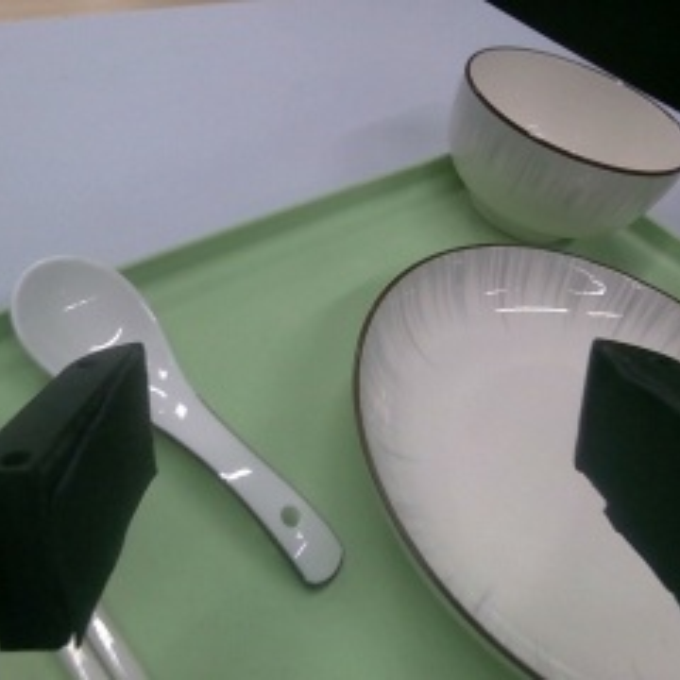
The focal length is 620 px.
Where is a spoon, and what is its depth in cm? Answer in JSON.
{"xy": [77, 307], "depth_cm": 19.9}
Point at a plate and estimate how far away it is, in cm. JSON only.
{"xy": [483, 324], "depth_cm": 25.7}
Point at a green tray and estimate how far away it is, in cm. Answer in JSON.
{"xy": [262, 293], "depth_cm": 24.5}
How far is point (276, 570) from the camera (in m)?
0.174
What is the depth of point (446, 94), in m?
0.427
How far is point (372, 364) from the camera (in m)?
0.212
